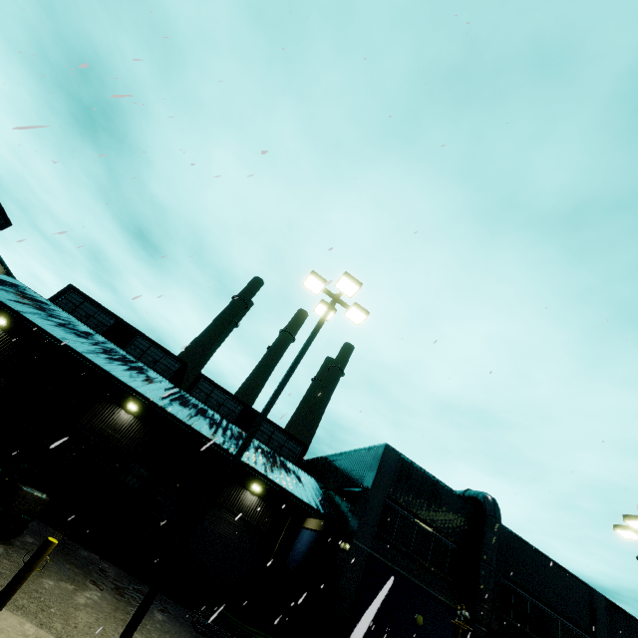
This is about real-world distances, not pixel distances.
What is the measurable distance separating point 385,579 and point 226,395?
16.3 metres

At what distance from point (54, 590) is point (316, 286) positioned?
10.4 metres

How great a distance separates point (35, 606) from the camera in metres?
6.63

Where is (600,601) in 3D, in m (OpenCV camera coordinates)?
(16.99, 17.05, 19.25)

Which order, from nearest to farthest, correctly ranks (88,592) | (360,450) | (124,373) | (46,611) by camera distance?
1. (46,611)
2. (88,592)
3. (124,373)
4. (360,450)

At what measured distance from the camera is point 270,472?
56.7 ft

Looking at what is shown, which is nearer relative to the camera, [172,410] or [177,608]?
[177,608]

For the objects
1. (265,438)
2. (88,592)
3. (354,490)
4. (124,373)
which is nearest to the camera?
(88,592)

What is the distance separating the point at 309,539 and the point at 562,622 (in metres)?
14.9

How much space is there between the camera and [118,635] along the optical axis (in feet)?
24.7

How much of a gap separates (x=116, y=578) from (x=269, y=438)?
15089 millimetres

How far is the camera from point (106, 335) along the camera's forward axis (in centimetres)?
2417

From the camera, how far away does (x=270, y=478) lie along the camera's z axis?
53.4 feet

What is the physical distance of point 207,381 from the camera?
84.4 feet

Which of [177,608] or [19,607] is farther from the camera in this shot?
[177,608]

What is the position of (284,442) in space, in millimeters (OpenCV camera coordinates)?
(-2832, 10137, 26266)

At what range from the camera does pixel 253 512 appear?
2045 centimetres

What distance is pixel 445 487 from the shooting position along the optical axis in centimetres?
1855

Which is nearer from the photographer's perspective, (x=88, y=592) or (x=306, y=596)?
(x=88, y=592)

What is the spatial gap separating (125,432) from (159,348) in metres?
7.43

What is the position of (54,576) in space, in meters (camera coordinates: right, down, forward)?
(-7.01, 6.83, 8.45)

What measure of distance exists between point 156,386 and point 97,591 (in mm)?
10525

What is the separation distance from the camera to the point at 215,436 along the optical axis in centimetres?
1689
